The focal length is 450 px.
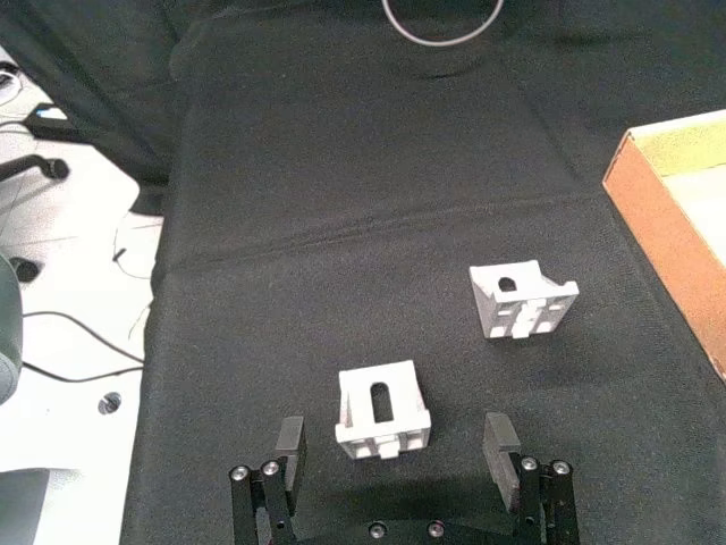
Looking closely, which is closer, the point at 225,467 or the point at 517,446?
the point at 517,446

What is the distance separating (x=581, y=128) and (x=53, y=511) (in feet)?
1.97

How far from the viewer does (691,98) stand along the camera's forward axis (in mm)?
297

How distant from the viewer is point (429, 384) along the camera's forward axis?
0.694 feet

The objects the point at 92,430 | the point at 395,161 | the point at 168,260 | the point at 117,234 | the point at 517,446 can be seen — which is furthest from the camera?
the point at 117,234

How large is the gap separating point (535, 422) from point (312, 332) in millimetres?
114

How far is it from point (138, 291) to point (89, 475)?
0.71m

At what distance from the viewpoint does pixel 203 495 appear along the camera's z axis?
0.20 metres

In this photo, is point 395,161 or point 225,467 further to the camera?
point 395,161

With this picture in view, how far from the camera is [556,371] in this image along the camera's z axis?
0.686ft

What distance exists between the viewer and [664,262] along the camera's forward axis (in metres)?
0.22

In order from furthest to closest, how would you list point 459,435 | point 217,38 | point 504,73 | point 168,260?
point 217,38, point 504,73, point 168,260, point 459,435

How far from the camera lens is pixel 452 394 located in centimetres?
20.8

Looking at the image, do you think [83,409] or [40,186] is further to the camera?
[40,186]

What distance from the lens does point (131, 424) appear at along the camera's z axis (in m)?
0.67

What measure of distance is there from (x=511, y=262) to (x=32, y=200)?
1.55 meters

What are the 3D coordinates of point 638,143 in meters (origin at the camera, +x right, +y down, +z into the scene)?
(0.145, -0.068, 0.233)

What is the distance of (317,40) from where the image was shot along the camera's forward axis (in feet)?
1.20

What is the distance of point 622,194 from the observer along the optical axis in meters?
0.25

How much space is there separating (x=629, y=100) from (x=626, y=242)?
12.2 centimetres

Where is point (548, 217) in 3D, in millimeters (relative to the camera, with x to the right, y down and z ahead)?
(107, -32, 255)

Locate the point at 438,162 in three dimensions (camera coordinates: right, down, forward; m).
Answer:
(0.049, -0.070, 0.285)

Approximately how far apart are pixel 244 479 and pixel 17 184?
5.429 feet
